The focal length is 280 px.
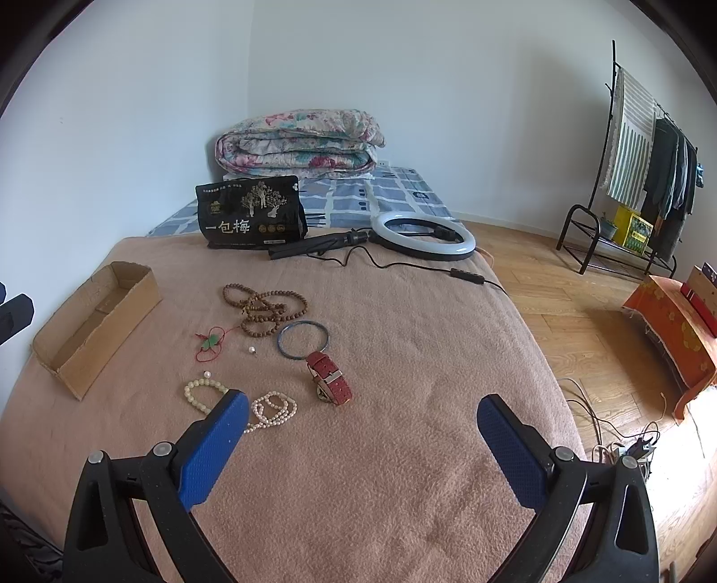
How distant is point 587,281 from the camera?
4.133ft

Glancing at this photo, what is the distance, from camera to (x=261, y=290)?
440mm

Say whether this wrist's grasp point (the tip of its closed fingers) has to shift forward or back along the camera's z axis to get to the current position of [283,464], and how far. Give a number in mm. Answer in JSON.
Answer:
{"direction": "forward", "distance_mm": 100}

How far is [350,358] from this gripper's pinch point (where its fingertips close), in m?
0.213

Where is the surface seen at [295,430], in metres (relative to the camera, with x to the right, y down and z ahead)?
(-0.067, 0.123, 0.261)

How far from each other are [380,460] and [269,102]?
175.5cm

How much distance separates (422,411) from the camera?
288 millimetres

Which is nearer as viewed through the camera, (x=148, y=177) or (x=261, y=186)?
(x=261, y=186)

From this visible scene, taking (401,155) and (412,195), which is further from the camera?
(401,155)

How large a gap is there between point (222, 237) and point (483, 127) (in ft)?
5.312

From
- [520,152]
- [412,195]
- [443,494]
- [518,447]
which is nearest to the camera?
[518,447]

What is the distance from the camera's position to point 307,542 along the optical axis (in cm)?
17.3

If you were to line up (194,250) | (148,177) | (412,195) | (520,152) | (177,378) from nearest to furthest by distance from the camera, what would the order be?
(177,378) → (194,250) → (148,177) → (412,195) → (520,152)

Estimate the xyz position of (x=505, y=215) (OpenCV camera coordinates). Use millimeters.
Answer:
(1015, -670, 1656)

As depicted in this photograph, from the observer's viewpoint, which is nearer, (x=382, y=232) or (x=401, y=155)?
(x=382, y=232)

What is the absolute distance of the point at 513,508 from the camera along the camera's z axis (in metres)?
0.192

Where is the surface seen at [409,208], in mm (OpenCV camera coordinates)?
(163, -343, 866)

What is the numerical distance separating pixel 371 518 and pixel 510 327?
13.95 inches

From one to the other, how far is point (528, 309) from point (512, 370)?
2.761 feet

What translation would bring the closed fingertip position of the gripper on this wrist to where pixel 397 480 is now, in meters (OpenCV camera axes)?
(0.034, 0.123, 0.096)

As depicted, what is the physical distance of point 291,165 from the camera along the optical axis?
1.053m

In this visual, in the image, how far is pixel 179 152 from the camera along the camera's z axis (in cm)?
75.3

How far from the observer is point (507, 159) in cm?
140.5

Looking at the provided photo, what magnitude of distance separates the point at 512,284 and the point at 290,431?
1.208m

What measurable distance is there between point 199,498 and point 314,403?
0.233 metres

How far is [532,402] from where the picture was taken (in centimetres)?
29.3

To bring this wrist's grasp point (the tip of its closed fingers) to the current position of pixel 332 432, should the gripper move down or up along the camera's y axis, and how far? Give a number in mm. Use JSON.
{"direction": "down", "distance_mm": 88}
